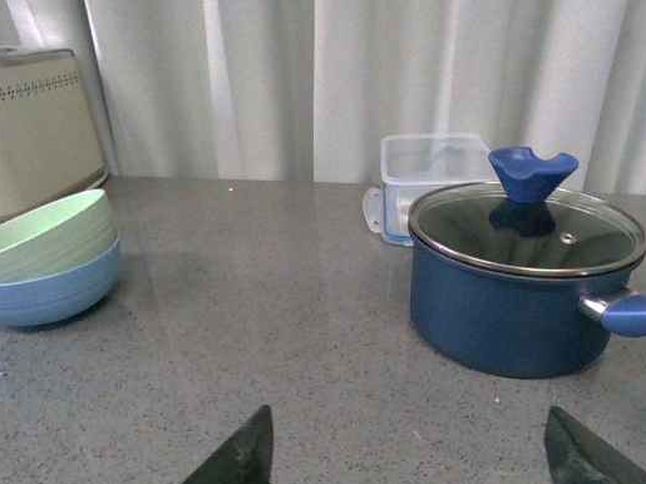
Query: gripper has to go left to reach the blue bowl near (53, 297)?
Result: yes
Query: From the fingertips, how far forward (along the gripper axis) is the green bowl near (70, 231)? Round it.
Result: 11 inches
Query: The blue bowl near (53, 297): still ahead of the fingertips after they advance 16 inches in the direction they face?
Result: no
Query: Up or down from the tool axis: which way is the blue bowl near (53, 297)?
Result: down
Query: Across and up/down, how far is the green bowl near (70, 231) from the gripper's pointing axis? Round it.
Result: 9 inches to the left; 3 inches down
